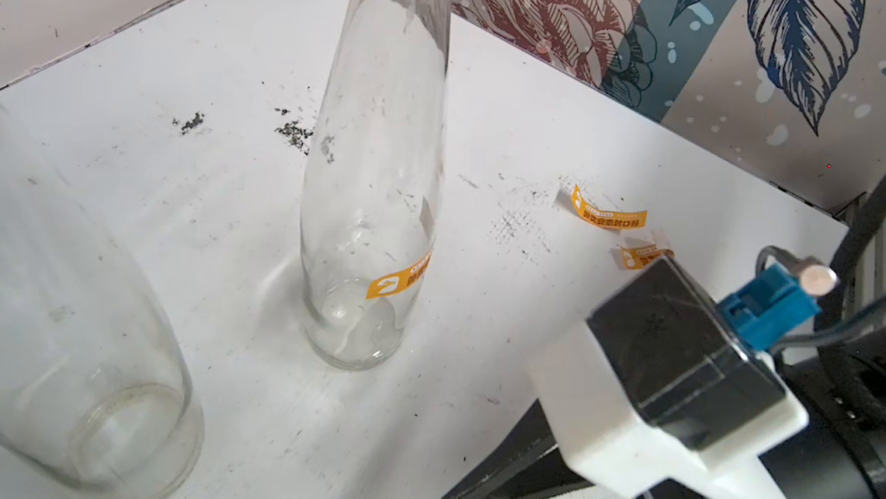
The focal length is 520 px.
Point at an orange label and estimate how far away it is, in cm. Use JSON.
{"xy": [387, 286], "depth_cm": 27.5}
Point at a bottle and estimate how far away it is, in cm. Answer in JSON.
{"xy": [371, 186], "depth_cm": 23.3}
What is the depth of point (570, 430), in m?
0.12
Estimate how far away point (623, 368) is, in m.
0.12
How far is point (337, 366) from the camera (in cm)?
35.2
